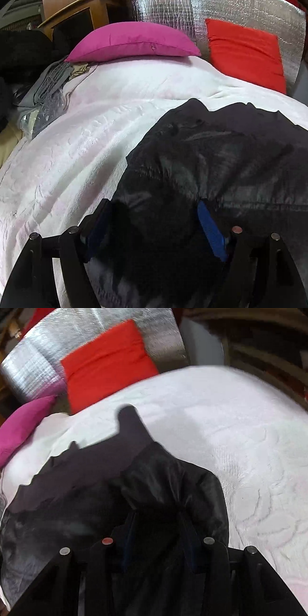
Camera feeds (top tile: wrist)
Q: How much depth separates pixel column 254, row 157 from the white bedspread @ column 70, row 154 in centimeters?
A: 10.7cm.
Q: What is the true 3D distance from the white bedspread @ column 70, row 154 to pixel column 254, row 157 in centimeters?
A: 27.9cm.
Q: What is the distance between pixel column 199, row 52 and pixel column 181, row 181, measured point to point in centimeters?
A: 35.4cm.
